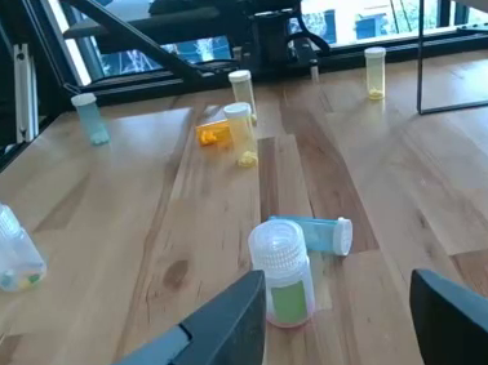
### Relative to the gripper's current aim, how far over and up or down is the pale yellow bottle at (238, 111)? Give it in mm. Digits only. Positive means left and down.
(+76, -7)

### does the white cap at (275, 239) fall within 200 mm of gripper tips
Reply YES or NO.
YES

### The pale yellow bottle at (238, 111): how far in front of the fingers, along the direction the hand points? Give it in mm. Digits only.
322

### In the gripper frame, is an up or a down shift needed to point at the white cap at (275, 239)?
down

